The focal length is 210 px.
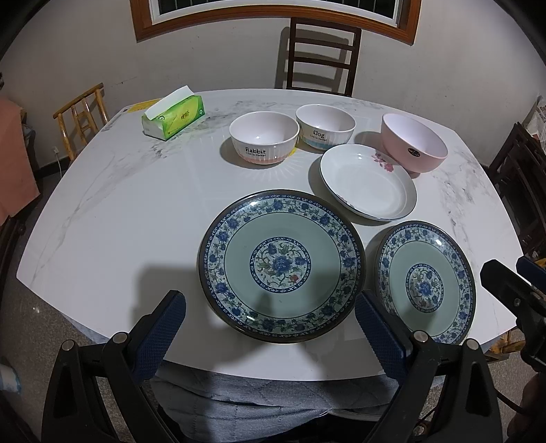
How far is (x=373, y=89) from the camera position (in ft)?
3.249

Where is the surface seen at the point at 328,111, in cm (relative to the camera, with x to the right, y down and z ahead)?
(11.4, -22.7, 38.7)

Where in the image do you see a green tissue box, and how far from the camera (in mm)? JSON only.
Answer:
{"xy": [174, 116], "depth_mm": 397}

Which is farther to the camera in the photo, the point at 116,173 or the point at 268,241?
the point at 116,173

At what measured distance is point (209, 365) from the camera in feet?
0.606

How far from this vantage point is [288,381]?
20.2cm

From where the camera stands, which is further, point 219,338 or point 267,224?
point 267,224

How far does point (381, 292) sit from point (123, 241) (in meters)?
0.362

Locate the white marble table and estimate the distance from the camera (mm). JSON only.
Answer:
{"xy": [132, 203], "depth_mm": 310}

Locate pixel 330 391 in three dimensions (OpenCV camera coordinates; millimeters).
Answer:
(70, 202, 189)

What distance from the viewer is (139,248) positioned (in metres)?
0.263

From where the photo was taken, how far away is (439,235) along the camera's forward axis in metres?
0.261

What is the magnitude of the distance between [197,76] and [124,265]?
115.1 cm

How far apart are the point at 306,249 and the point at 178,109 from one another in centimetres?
40.8

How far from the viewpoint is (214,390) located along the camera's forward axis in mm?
192

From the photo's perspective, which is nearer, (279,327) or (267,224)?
(279,327)

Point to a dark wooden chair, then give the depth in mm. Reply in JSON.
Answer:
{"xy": [318, 55], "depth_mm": 873}

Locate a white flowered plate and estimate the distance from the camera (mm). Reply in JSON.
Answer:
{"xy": [368, 183], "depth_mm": 334}

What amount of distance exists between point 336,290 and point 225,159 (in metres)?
0.286

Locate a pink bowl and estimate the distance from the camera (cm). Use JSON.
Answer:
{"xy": [412, 141], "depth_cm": 37.9}

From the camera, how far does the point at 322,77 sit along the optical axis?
984mm

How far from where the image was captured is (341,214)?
274 mm
